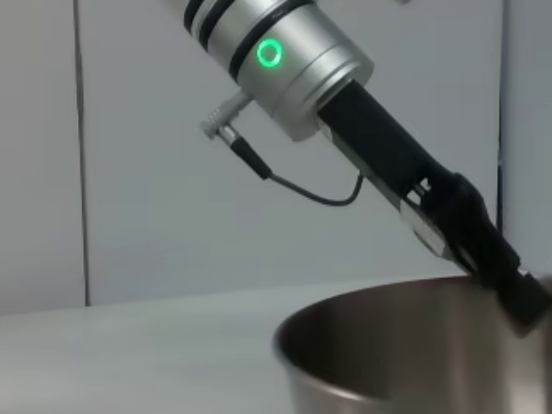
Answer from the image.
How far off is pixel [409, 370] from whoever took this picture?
It's about 49.1 cm away.

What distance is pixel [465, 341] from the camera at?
About 49.8 cm from the camera.

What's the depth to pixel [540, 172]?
The camera is 98.4 cm from pixel [540, 172].

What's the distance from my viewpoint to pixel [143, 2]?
It's about 87.7 cm away.

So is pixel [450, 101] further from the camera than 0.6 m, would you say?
Yep.

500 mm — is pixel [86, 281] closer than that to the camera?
Nope.

